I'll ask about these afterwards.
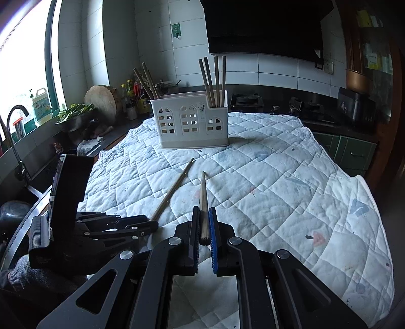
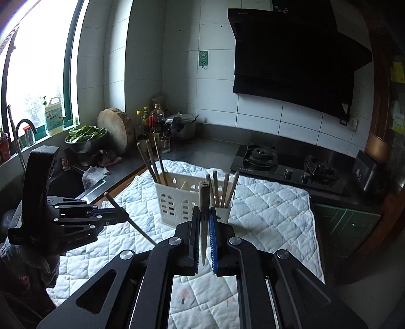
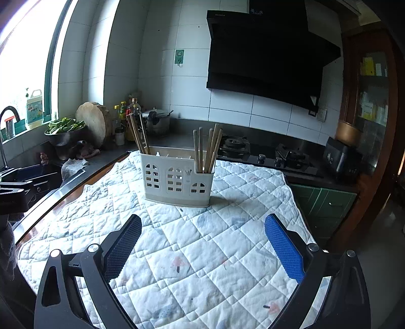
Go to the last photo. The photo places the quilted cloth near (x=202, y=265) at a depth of 26 centimeters.
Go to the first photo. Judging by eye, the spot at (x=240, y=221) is 21 centimeters from the camera.
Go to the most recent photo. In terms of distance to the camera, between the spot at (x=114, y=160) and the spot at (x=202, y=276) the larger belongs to the spot at (x=114, y=160).
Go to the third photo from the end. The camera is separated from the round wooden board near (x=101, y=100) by 71 centimeters.
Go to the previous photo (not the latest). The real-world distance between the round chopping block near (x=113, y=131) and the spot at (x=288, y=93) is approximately 111 centimeters.
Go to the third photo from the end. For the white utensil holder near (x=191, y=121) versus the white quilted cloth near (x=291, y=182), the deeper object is the white utensil holder.
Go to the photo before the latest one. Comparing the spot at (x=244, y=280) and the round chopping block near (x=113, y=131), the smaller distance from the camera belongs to the spot at (x=244, y=280).
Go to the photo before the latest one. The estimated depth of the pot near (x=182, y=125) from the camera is 100 centimeters.
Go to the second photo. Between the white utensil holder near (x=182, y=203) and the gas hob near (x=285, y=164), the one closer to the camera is the white utensil holder.
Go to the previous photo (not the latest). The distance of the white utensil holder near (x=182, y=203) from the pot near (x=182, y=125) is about 75 centimeters.
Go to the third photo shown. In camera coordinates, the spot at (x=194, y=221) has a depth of 38 centimeters.
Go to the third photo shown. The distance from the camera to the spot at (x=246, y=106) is 108 centimeters.
